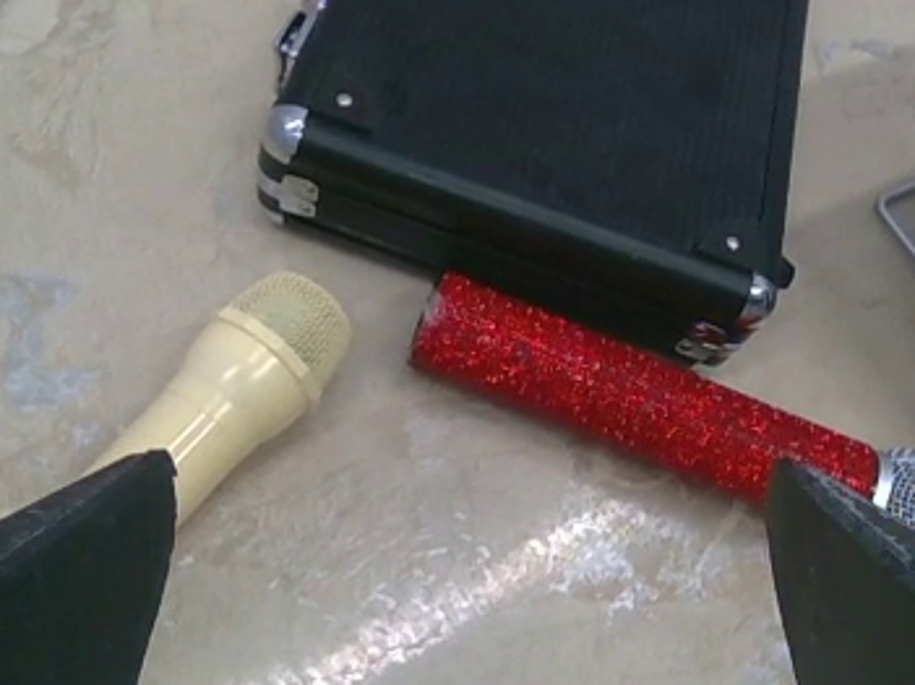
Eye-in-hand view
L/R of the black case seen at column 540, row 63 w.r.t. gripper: right
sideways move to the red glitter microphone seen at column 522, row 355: 8mm right
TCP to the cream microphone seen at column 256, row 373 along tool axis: 131mm
